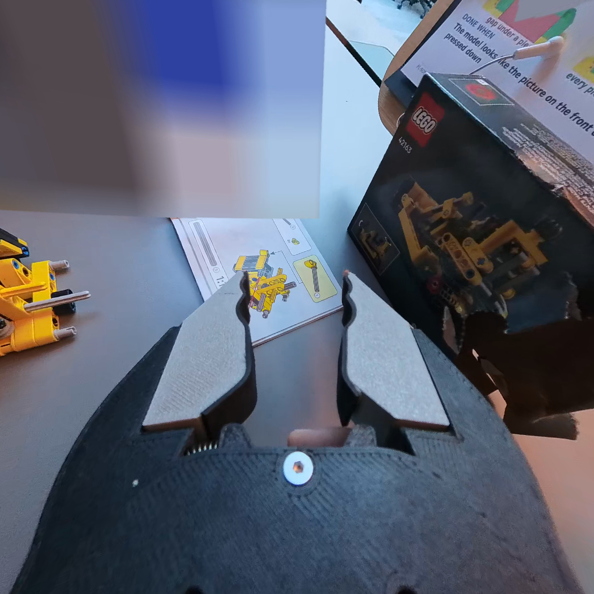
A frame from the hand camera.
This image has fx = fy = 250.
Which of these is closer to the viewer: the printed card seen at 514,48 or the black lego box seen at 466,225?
black lego box
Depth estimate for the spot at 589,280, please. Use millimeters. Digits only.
96
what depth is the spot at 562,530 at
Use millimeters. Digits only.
155
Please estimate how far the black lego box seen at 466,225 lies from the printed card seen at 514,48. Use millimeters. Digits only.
156
